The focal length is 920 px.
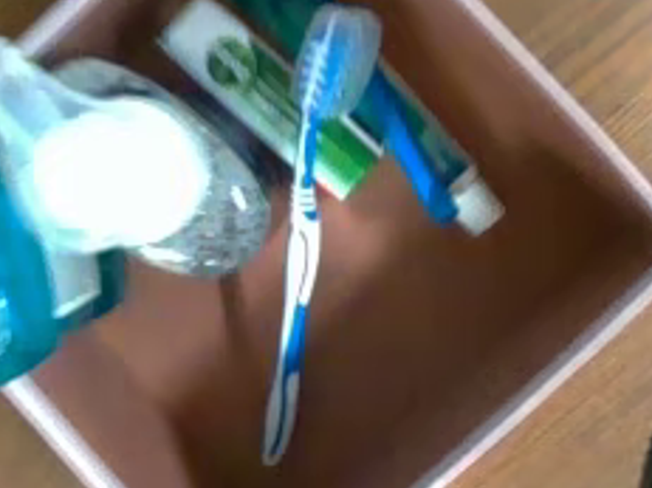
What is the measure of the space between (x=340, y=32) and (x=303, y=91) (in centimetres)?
2.4

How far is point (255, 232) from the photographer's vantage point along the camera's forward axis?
285 mm

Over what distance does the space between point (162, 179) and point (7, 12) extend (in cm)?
17.3

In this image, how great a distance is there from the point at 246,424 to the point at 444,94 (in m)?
0.159

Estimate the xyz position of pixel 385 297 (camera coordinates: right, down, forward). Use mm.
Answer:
(24, 21, 381)

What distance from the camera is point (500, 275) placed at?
377 mm

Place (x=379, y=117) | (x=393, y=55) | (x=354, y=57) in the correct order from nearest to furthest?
(x=354, y=57)
(x=379, y=117)
(x=393, y=55)

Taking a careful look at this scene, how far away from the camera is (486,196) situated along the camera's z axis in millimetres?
358

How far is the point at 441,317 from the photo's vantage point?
380 mm

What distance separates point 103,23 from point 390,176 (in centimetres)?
13.1

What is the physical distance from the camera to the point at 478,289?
378 mm

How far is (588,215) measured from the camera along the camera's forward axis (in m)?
0.372

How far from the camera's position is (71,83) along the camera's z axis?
0.916 feet

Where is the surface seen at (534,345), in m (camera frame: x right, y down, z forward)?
(0.074, 0.035, 0.334)

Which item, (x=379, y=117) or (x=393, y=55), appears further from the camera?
(x=393, y=55)

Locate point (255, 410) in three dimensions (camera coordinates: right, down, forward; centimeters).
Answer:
(-2.9, 6.8, 38.8)

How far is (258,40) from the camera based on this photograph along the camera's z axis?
12.56 inches

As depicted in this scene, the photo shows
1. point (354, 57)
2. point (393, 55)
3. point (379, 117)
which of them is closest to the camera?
point (354, 57)

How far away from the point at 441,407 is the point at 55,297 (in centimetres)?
15.7

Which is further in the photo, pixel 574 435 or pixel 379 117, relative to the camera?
pixel 574 435

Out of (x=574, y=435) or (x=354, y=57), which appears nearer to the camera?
(x=354, y=57)

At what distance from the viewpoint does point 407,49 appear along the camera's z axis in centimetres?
37.1

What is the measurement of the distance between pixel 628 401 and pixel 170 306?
7.55 inches
